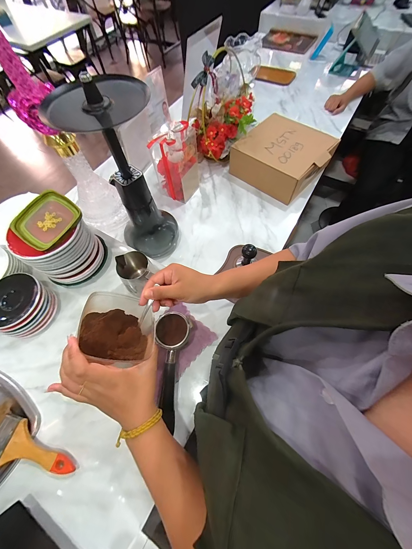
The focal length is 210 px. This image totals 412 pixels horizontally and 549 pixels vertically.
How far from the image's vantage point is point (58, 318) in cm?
50.4

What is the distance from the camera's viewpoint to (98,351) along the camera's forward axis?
1.084ft

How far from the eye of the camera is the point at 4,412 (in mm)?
402

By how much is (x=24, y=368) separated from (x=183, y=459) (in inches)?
15.50

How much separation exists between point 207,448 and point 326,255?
0.24 metres

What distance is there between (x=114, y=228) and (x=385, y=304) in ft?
2.38

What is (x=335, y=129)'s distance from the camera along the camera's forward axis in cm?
111.8

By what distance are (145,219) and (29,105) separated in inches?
12.64

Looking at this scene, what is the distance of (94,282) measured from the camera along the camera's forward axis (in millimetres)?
539

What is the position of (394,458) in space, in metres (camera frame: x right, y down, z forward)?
(0.108, 0.106, 0.122)

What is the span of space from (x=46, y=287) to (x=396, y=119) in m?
1.99

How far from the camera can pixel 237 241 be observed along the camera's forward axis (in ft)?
2.20

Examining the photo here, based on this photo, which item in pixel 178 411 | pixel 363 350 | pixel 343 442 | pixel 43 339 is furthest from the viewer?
pixel 43 339

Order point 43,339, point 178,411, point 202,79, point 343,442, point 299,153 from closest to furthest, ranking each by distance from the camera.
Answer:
point 343,442 → point 178,411 → point 43,339 → point 202,79 → point 299,153

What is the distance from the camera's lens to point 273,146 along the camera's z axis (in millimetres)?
717

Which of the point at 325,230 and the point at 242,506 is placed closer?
the point at 242,506

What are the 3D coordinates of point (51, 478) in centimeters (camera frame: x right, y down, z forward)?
(-26.0, 34.5, 35.9)

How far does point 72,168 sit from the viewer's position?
0.61 m

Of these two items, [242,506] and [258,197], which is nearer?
[242,506]

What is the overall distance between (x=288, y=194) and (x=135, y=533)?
85.4 centimetres

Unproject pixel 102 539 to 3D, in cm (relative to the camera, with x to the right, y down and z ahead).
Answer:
(-16.0, 40.9, 32.8)

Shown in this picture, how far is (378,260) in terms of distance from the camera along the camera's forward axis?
20.5 cm

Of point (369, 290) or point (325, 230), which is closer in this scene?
point (369, 290)
